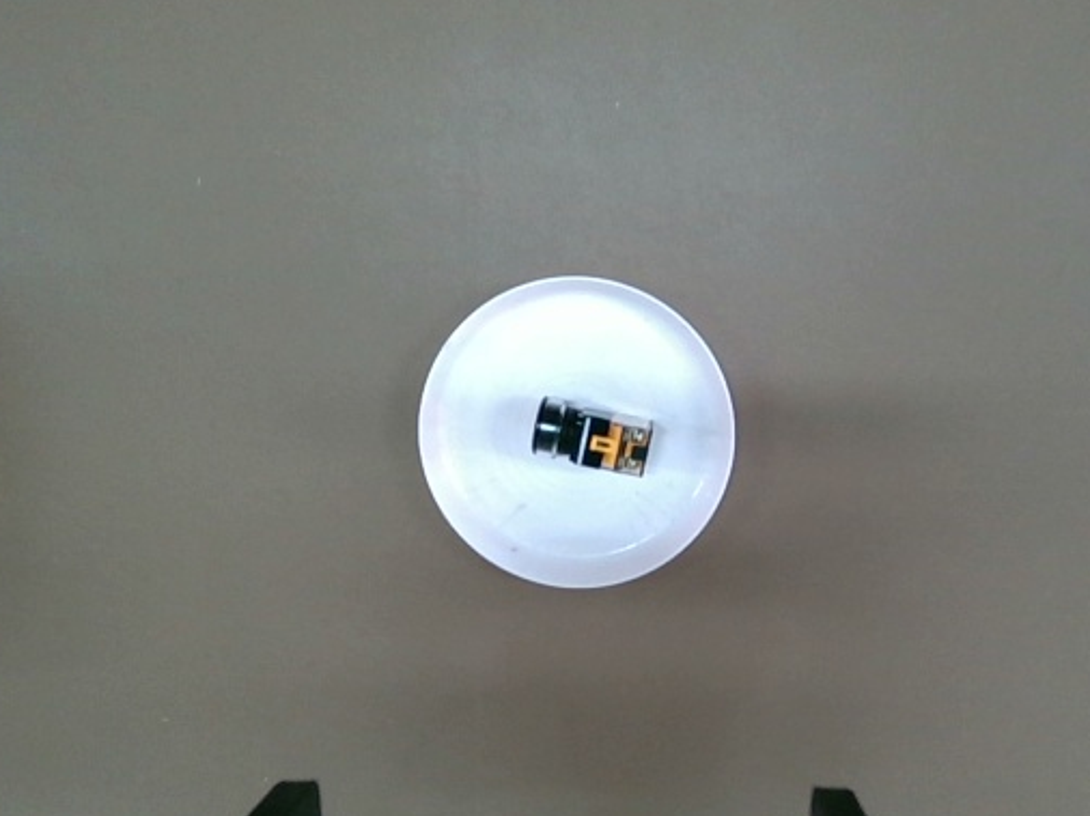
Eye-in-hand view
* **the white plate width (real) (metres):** 0.185
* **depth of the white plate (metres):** 0.486
